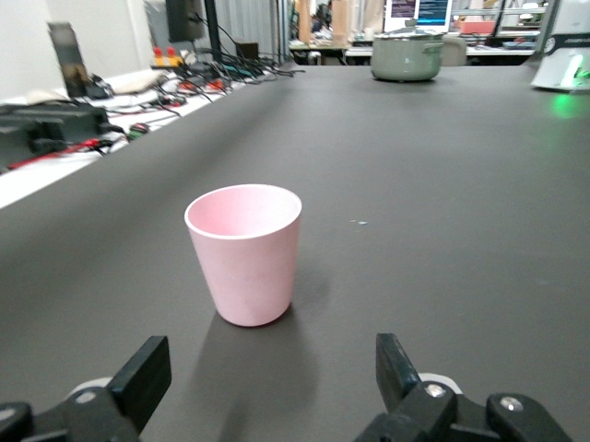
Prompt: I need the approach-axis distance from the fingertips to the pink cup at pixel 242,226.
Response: Roughly 0.115 meters

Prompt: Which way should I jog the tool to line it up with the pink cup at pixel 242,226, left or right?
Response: Left

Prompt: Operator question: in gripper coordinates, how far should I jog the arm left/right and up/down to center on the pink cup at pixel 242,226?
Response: Left 0.032 meters / up 0.052 meters

